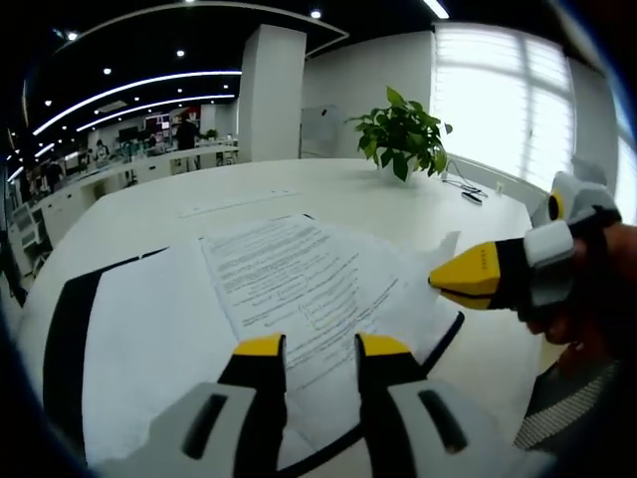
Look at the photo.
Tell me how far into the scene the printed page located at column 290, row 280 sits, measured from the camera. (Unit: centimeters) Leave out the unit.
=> 21.3
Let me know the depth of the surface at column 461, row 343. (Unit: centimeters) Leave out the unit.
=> 15.2
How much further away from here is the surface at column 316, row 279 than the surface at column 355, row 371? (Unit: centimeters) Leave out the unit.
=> 9.1
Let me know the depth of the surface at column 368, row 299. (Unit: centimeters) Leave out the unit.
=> 19.3
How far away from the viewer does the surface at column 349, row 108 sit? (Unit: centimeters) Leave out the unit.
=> 269.9
